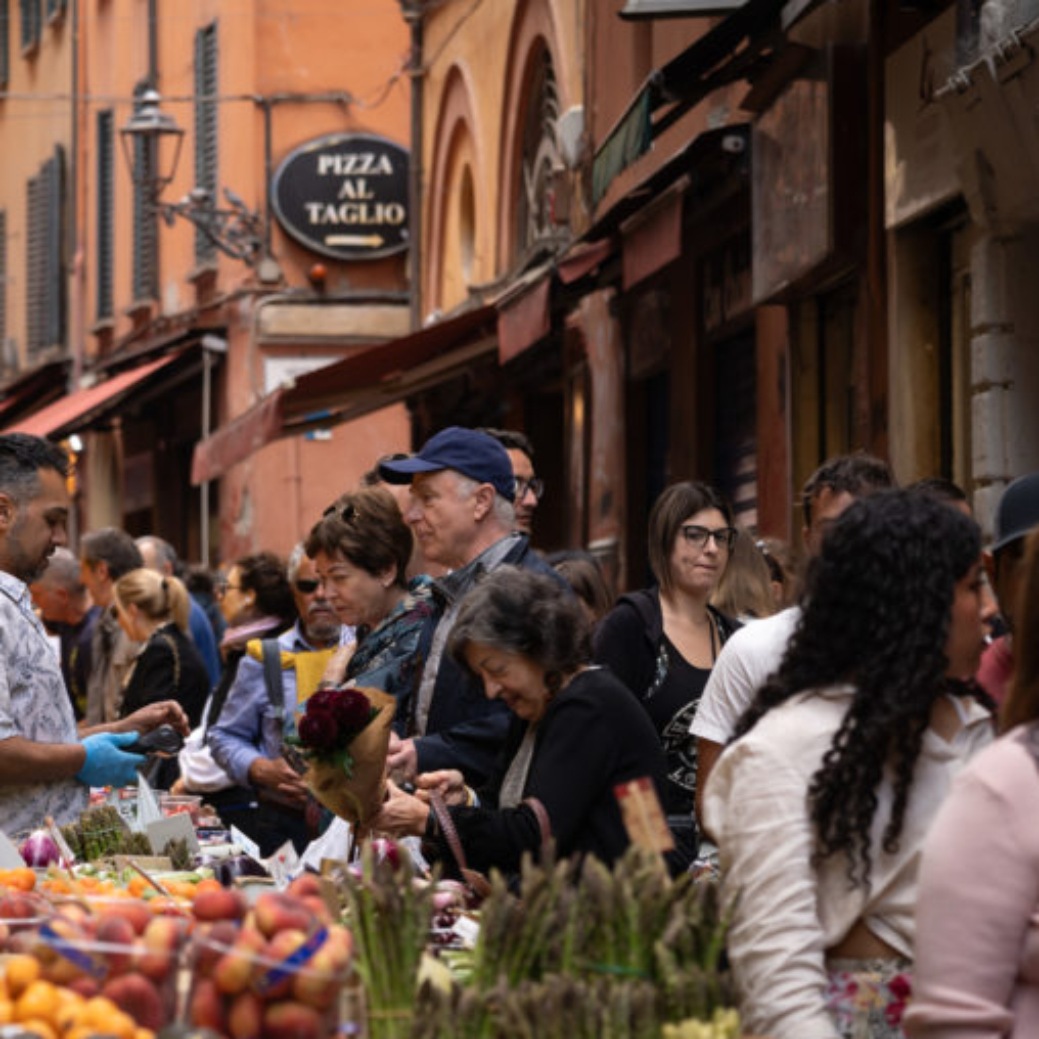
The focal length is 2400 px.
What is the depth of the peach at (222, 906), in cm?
425.0
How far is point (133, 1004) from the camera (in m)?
4.07
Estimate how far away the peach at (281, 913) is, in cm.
398.4
